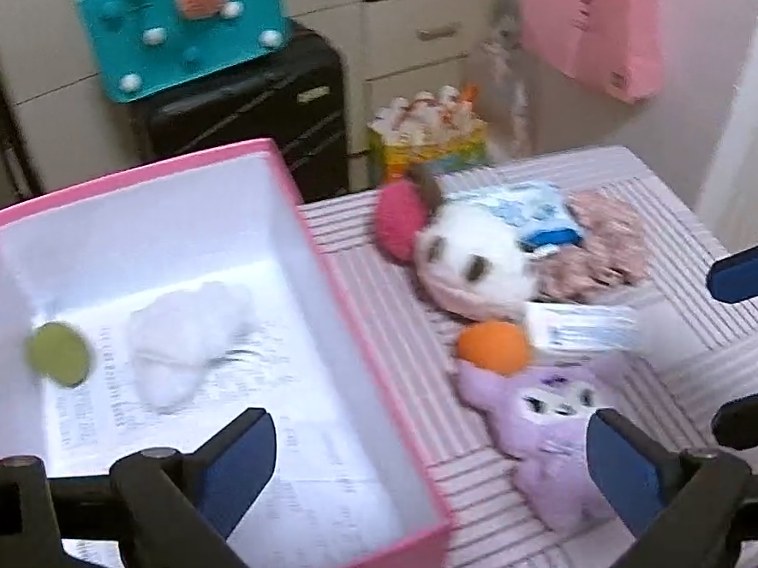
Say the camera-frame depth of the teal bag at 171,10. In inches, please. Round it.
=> 32in.
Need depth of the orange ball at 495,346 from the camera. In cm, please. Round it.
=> Approximately 40cm.
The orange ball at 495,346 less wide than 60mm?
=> yes
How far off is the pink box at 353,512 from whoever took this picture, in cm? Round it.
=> 34cm from the camera.
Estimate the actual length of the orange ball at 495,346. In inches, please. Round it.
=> 2in.
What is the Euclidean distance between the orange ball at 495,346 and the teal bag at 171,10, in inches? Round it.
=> The distance is about 28in.
